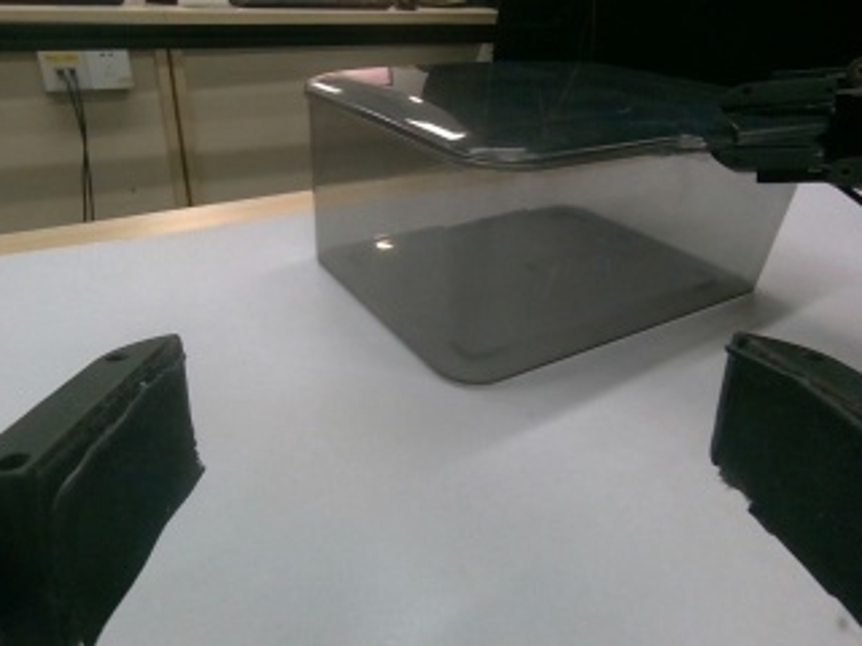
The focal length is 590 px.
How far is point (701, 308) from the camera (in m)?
0.320
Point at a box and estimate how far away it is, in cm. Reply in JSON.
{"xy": [540, 222], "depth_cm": 22.2}
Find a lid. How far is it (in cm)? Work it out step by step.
Location: (502, 114)
Edges: (359, 115), (720, 115)
Apparent size = 720 - 359 = 361 px
Actual size ≈ 16.4 cm
Depth = focal length · actual size / apparent size = 590 · 16.4 / 361 = 26.8 cm
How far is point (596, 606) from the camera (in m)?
0.169
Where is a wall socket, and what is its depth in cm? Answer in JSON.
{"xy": [103, 68], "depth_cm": 122.0}
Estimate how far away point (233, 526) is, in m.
0.188
